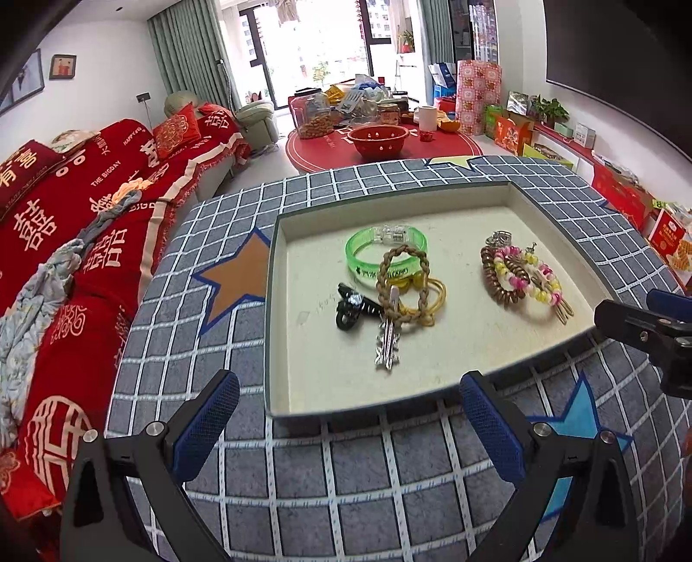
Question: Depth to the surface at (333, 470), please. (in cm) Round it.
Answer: 14 cm

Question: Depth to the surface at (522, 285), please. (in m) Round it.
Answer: 0.18 m

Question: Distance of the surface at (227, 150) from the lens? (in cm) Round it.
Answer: 152 cm

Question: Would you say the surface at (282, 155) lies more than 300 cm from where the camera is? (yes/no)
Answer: no

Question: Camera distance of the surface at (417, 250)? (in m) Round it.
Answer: 0.21 m

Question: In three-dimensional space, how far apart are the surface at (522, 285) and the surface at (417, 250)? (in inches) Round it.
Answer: 4 in

